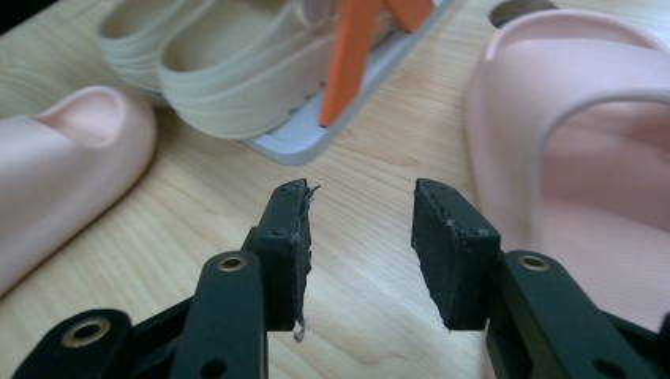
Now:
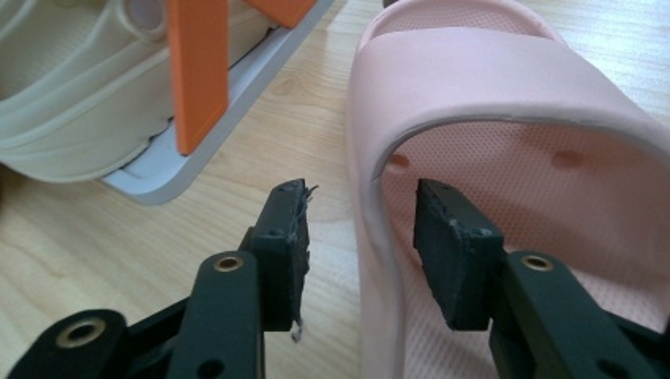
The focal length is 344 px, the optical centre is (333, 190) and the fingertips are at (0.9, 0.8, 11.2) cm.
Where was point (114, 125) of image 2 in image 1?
[273, 96]
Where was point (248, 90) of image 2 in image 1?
[375, 80]
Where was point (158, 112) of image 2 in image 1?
[303, 91]
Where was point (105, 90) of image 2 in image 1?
[275, 67]
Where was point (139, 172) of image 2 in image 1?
[283, 138]
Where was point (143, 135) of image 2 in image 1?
[288, 107]
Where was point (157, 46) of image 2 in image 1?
[314, 36]
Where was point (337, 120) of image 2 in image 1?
[452, 112]
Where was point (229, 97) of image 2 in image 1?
[358, 84]
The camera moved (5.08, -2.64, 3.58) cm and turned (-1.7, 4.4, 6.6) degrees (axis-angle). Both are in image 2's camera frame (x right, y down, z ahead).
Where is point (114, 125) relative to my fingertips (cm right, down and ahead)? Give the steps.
Match in image 1: (273, 96)
Lens distortion: small
With the camera's turn undone = (273, 96) rotated by (1.7, -4.4, -6.6) degrees = (233, 92)
Shift in x = 233 - 114 = 119 px
Pixels from centre = 233 - 333 = -100 px
Depth = (focal length * move right - pixels from centre * move ahead) / shift = (344 * 5.08 - (-100) * 3.58) / 119 = (1747.52 - (-358)) / 119 = 2105.52 / 119 = 17.7 cm
Right of the camera = (x - centre x) * depth / focal length = (114 - 333) * 17.7 / 344 = -11.3 cm
Down from the camera = (y - centre y) * depth / focal length = (125 - 190) * 17.7 / 344 = -3.3 cm
From the fingertips = (right, down, depth) - fingertips = (-11.3, -3.3, 17.7) - (0.9, 0.8, 11.2) = (-12.2, -4.1, 6.5) cm
Between the fingers? no
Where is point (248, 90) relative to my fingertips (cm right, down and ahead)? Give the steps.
Match in image 1: (375, 80)
Lens distortion: small
With the camera's turn undone = (375, 80) rotated by (1.7, -4.4, -6.6) degrees = (335, 67)
Shift in x = 335 - 248 = 87 px
Pixels from centre = 335 - 333 = 2 px
Depth = (focal length * move right - pixels from centre * move ahead) / shift = (344 * 5.08 - 2 * 3.58) / 87 = (1747.52 - 7.16) / 87 = 1740.36 / 87 = 20.0 cm
Right of the camera = (x - centre x) * depth / focal length = (248 - 333) * 20.0 / 344 = -4.9 cm
Down from the camera = (y - centre y) * depth / focal length = (90 - 190) * 20.0 / 344 = -5.8 cm
From the fingertips = (right, down, depth) - fingertips = (-4.9, -5.8, 20.0) - (0.9, 0.8, 11.2) = (-5.8, -6.6, 8.8) cm
Between the fingers? no
